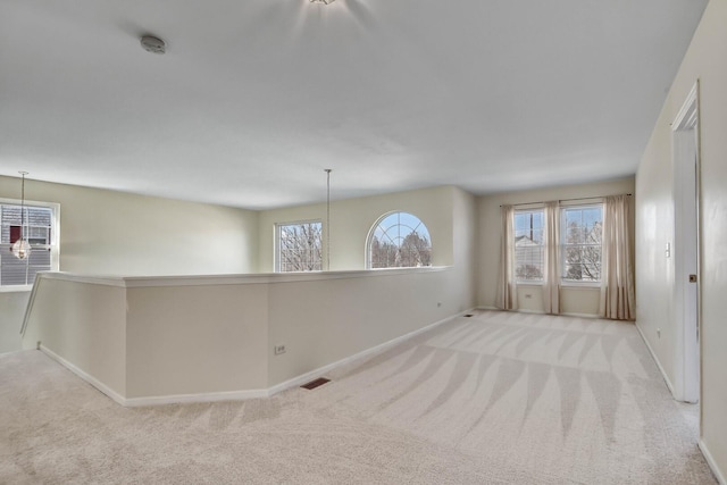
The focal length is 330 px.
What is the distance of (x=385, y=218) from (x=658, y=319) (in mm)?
4956

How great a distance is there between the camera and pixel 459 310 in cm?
661

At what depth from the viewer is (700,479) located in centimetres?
177

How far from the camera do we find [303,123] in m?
3.49

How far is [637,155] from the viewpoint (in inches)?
180

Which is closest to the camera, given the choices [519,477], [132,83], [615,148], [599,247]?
[519,477]

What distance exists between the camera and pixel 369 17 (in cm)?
194

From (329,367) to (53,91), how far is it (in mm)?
3463

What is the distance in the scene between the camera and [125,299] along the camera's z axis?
2764 mm

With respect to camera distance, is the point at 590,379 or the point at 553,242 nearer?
the point at 590,379

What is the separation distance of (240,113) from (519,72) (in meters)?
2.48

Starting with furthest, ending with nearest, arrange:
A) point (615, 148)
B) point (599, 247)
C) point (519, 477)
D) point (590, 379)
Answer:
point (599, 247) → point (615, 148) → point (590, 379) → point (519, 477)

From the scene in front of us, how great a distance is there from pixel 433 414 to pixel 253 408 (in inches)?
56.0

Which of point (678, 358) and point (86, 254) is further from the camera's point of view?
point (86, 254)

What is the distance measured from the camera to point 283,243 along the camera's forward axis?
9.27m

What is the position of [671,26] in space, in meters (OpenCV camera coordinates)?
(1.88, -1.32, 2.03)

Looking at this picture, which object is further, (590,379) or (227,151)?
(227,151)

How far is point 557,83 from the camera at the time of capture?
269 centimetres

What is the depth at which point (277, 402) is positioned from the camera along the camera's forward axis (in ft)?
9.14

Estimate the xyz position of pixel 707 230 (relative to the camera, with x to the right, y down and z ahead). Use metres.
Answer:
(1.98, -0.07, 1.92)

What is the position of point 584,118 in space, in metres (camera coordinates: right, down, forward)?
(2.23, -1.25, 3.36)

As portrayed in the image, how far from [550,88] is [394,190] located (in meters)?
4.23

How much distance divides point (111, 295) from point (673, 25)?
180 inches
